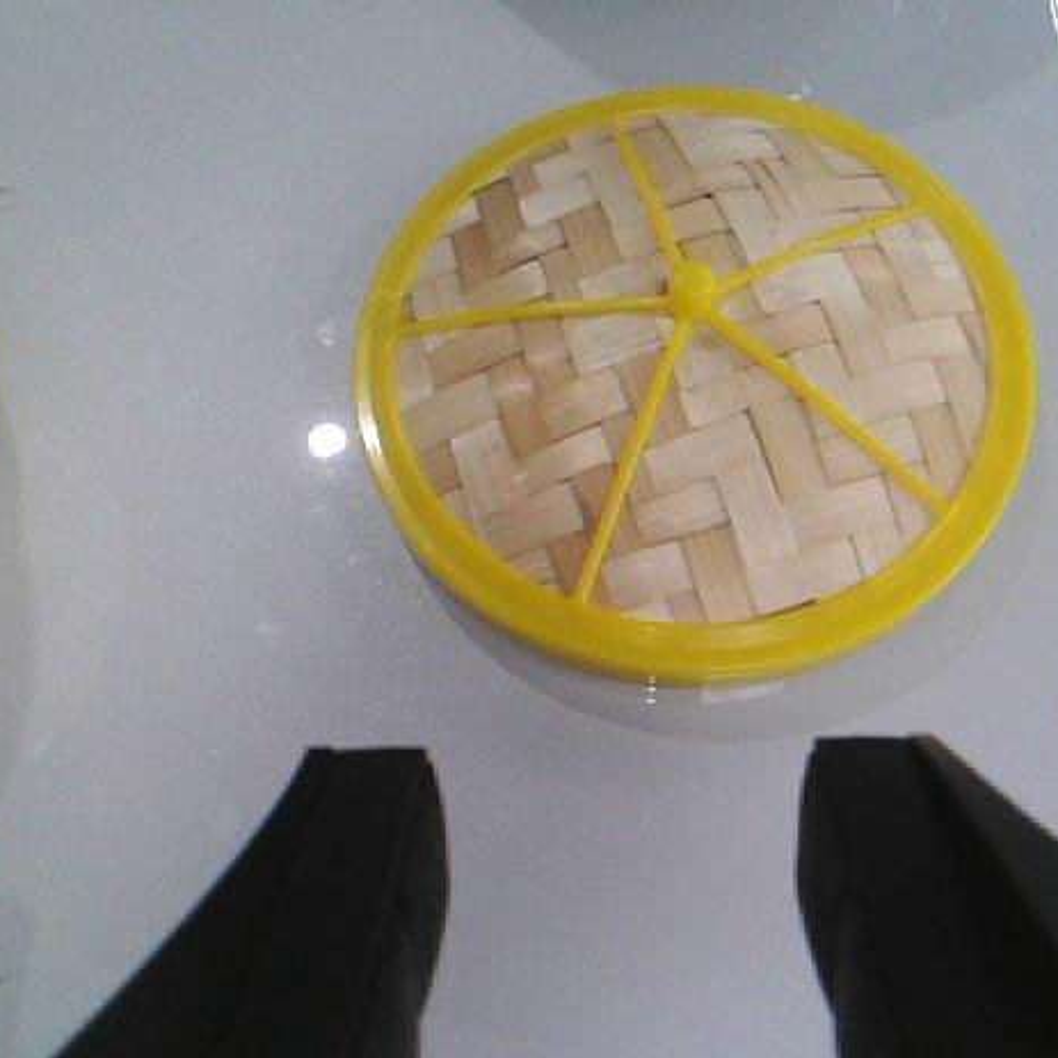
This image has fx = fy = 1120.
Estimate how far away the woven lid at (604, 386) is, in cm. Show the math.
Actual size ≈ 21.4 cm
Opposite edges: (359, 386), (1031, 386)
Size in pixels = 1031 - 359 = 672 px
Distance = focal length * actual size / size in pixels = 1120 * 21.4 / 672 = 35.7 cm
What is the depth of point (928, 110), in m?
0.434
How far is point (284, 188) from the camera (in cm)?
42.5
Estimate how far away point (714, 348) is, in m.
0.345
